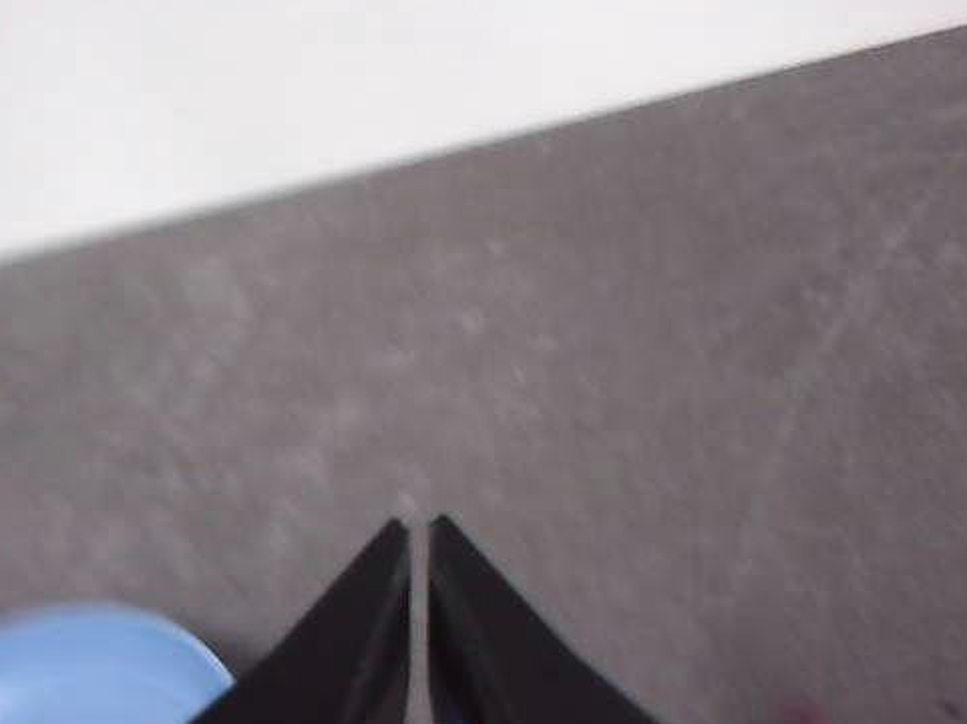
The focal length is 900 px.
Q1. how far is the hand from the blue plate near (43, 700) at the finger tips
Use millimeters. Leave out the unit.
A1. 264

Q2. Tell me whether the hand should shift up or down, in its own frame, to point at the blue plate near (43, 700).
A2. down

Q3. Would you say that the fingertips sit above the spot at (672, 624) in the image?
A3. yes

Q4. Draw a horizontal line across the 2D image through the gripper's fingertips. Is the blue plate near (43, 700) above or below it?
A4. below

